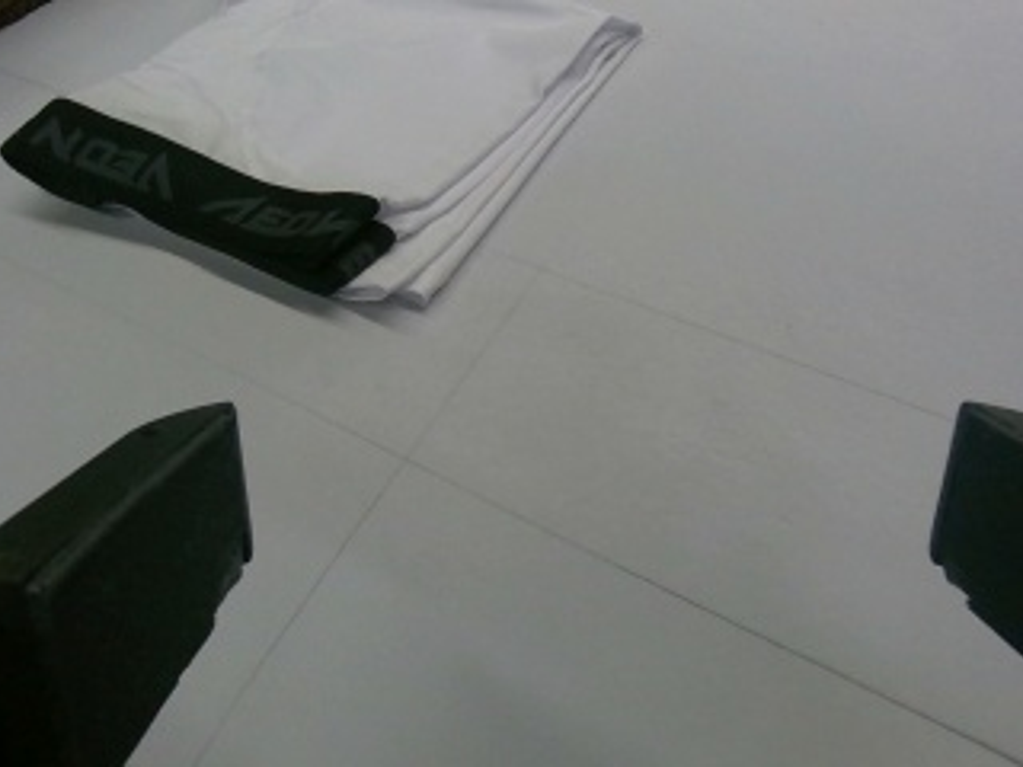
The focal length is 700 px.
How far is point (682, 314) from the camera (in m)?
0.251
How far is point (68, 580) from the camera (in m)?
0.056
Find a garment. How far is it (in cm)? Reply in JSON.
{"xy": [398, 103], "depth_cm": 32.3}
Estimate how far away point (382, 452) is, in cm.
22.7
